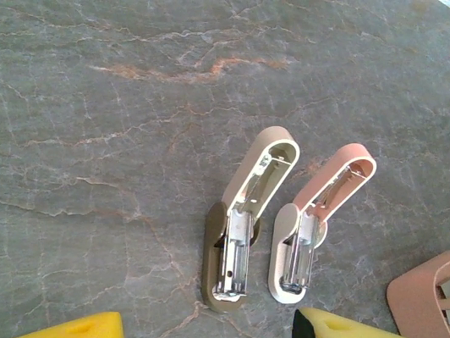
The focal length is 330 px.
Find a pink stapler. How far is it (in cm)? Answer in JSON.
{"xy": [300, 230], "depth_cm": 22.7}
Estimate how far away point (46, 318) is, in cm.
16.6
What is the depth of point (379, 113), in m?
0.34
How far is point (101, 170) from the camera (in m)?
0.20
